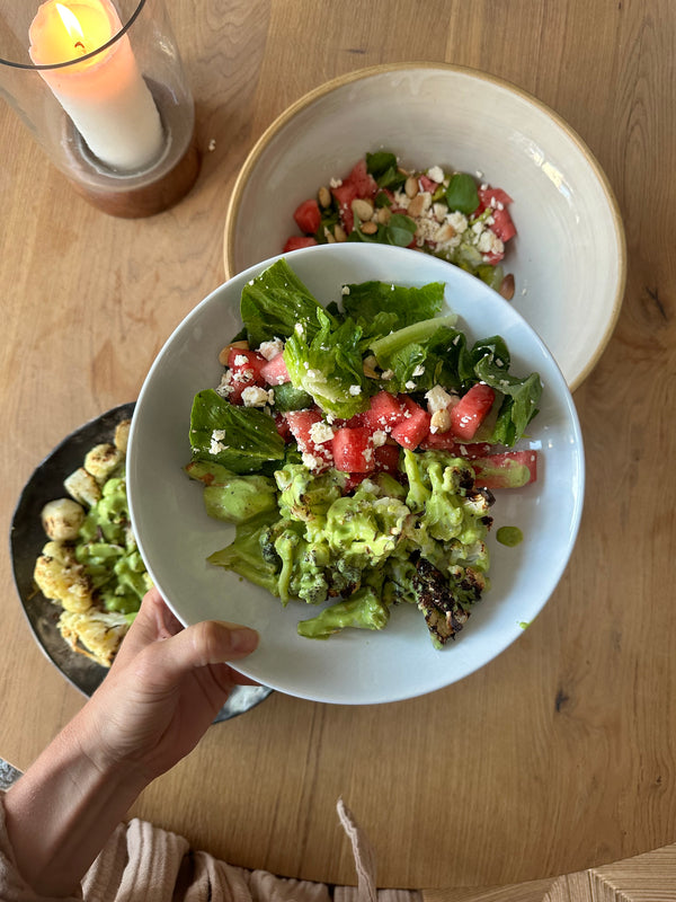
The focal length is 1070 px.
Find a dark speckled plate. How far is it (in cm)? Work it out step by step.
Pixel: (35, 542)
Edge pixels: (39, 466), (218, 721)
Span in the image = sqrt((218 - 39)**2 + (721 - 466)**2) = 312 px
True span ~ 22.1 cm
Depth = focal length * true span / span in the image = 1070 * 22.1 / 312 = 75.8 cm
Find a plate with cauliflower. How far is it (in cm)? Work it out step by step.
Pixel: (85, 556)
Edge pixels: (64, 439), (103, 678)
Span in the image = sqrt((103 - 64)**2 + (678 - 439)**2) = 242 px
True span ~ 17.2 cm
Depth = focal length * true span / span in the image = 1070 * 17.2 / 242 = 76.0 cm
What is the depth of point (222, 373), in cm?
67.3
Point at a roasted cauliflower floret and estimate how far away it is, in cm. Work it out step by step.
Pixel: (94, 633)
Edge pixels: (59, 625), (122, 638)
Span in the image = sqrt((122 - 59)**2 + (638 - 625)**2) = 64 px
True span ~ 4.5 cm
Depth = focal length * true span / span in the image = 1070 * 4.5 / 64 = 75.2 cm
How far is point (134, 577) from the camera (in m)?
0.761
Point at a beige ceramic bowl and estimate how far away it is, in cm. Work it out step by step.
Pixel: (461, 141)
Edge pixels: (275, 121), (623, 249)
Span in the image = sqrt((623 - 275)**2 + (249 - 121)**2) = 371 px
True span ~ 25.4 cm
Depth = focal length * true span / span in the image = 1070 * 25.4 / 371 = 73.3 cm
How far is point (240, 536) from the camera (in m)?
0.665
